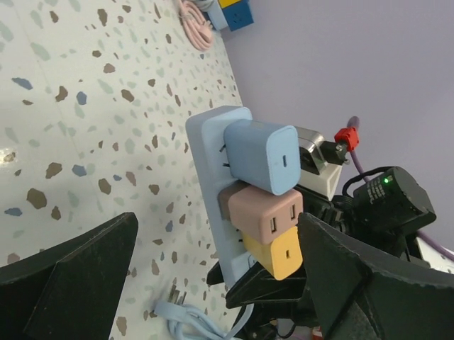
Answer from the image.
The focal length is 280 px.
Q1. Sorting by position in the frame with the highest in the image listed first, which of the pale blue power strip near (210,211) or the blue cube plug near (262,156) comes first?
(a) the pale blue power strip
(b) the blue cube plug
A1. b

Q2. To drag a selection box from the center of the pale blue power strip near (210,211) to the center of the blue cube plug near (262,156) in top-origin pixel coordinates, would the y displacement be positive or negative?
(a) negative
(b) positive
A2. a

